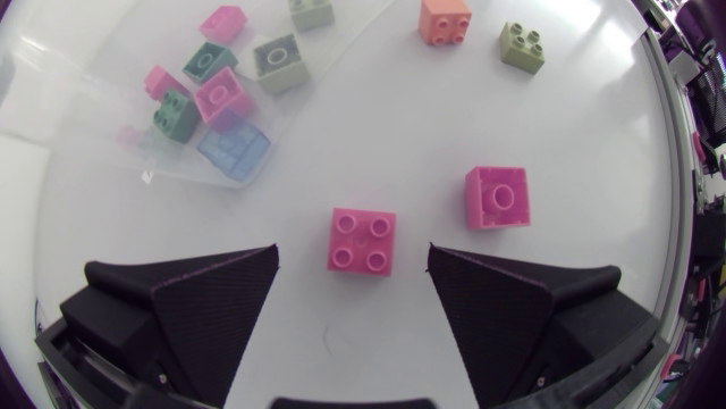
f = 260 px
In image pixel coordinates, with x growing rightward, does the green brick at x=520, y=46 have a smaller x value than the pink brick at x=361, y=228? no
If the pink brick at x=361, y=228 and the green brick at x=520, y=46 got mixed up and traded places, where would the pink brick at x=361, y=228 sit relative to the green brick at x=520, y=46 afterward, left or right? right
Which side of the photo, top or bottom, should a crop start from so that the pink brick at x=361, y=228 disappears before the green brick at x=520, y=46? bottom
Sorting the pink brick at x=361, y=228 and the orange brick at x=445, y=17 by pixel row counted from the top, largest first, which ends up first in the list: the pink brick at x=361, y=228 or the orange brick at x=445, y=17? the pink brick
